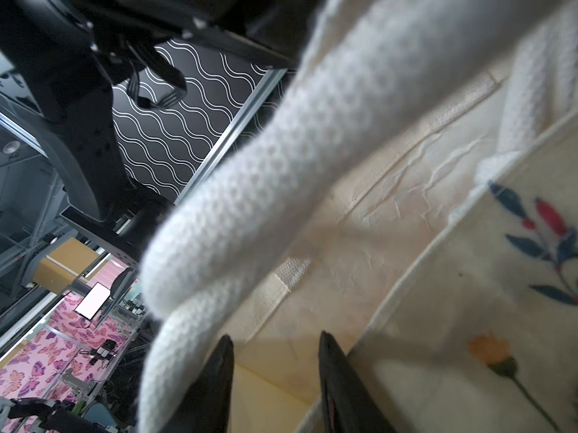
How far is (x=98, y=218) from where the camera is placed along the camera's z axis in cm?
27.0

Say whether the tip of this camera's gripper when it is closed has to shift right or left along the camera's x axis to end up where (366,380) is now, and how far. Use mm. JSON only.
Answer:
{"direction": "right", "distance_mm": 36}

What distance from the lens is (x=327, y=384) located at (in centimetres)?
8.3

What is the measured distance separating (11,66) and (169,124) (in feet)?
1.537

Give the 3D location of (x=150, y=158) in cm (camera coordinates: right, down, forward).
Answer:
(-35.5, -13.9, 59.6)

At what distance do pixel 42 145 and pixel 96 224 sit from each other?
0.417 feet

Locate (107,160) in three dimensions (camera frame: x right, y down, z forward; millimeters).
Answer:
(-187, -54, 238)

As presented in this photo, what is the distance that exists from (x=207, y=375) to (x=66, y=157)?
0.731ft

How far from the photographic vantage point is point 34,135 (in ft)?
0.560

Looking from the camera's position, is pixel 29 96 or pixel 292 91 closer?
pixel 292 91

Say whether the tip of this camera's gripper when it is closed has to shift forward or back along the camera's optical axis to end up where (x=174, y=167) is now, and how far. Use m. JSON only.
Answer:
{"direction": "forward", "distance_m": 0.509}

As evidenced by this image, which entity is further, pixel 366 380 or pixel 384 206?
pixel 384 206

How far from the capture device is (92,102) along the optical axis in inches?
7.26

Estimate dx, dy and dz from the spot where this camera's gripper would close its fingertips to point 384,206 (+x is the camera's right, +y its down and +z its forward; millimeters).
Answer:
(71, -55, 73)

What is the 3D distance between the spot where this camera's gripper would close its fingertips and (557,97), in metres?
0.148

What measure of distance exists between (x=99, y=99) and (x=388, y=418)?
269mm

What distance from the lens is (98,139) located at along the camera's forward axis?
212mm

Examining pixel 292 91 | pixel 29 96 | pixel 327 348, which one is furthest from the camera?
pixel 29 96

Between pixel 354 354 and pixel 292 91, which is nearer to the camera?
pixel 292 91

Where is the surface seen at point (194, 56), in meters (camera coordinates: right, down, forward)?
(-0.198, -0.313, 0.487)

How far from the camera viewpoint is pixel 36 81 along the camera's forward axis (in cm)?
13.7

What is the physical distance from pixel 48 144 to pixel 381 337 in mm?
257

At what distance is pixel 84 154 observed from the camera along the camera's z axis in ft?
0.667

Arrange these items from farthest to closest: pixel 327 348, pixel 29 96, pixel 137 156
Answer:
pixel 137 156 → pixel 29 96 → pixel 327 348

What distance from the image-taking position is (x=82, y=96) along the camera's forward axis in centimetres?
17.2

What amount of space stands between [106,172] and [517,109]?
320 mm

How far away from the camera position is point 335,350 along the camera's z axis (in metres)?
0.084
